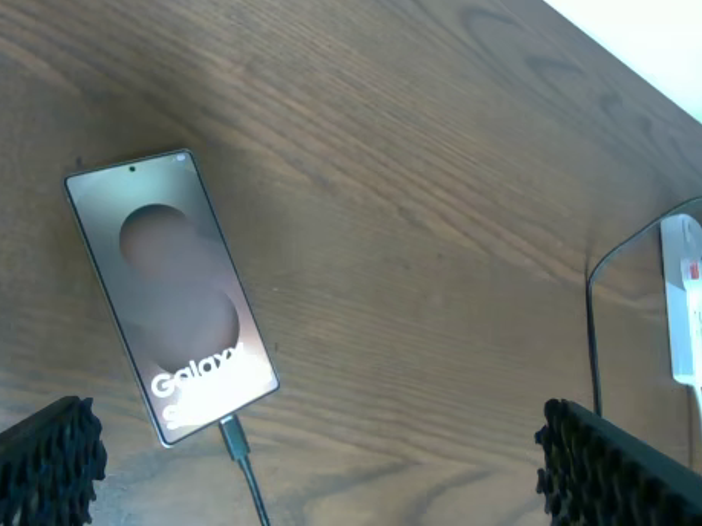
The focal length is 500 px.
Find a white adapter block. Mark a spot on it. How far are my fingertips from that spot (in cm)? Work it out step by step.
Where the fingertips would meet: at (328, 427), depth ≈ 9.5 cm
White adapter block: at (684, 236), depth ≈ 60.2 cm
Forward = object depth - fingertip depth = 60.2 - 9.5 = 50.7 cm
Right of the fingertips ≈ 43.0 cm
Down from the fingertips ≈ -5.3 cm
Total distance = √(forward² + right² + down²) = √(50.7² + 43.0² + (-5.3)²) = 66.7 cm
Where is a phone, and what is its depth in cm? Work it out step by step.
Position in the image: (139, 199)
Edge pixels: (126, 164), (222, 417)
Apparent span = √((222 - 126)² + (417 - 164)²) = 271 px
Physical span ≈ 15.8 cm
Depth = focal length · physical span / apparent span = 500 · 15.8 / 271 = 29.2 cm
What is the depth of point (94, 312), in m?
0.274
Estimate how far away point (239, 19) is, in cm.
36.3
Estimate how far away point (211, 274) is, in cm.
31.0
